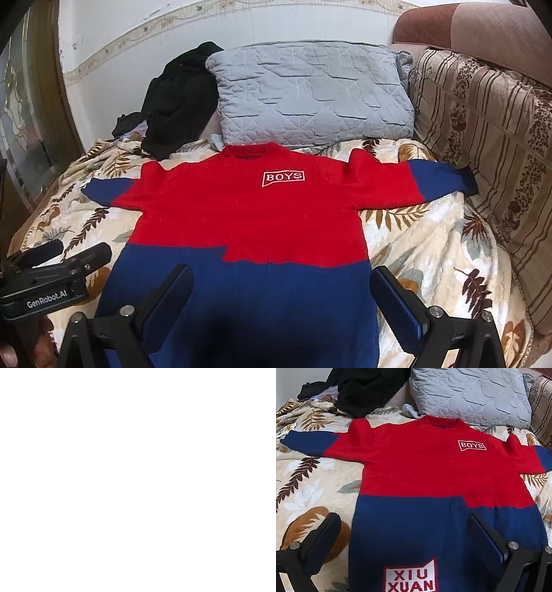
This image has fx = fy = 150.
Q: Which is at a greater distance from the camera, pixel (439, 381) or the sweater at pixel (427, 488)?
A: pixel (439, 381)
Q: Pixel (343, 419) and pixel (412, 465): which of them is farther from the lens?
A: pixel (343, 419)
Q: Estimate the true distance between the sweater at pixel (427, 488) and the bed at pixel (283, 488). Use cm.
A: 33.0
Q: Checking: how far is pixel (343, 419) from pixel (412, 465), in cm?
A: 35.2
Q: Can you tell if pixel (294, 419) is closer to the camera than the bed at pixel (283, 488)?
A: nope
Q: Is pixel (278, 471) located more distant from the camera compared to pixel (410, 383)?
A: nope
Q: Depth to pixel (370, 574), please. Use cm.
A: 17.3
